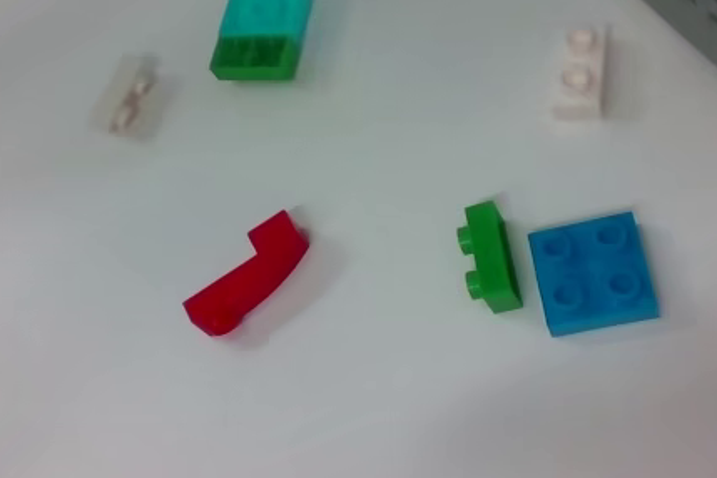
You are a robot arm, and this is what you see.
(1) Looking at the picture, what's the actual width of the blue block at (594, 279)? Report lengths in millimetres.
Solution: 31 mm.
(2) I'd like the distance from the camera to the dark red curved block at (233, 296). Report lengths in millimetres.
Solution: 345 mm.
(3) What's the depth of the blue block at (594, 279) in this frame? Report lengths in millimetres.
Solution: 302 mm.
